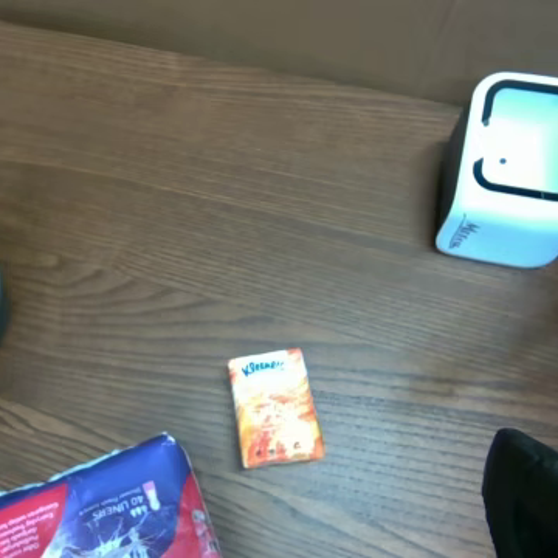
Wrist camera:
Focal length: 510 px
**Using pixel coordinates with the origin at the top-left corner, does the small orange packet seen at x=270, y=389 have a larger x value than the red-and-blue liner pack?
1: yes
2: no**
1

**Of the red-and-blue liner pack or the small orange packet seen at x=270, y=389, which one would someone be wrong to call the one on the right in this photo?
1: the small orange packet
2: the red-and-blue liner pack**
2

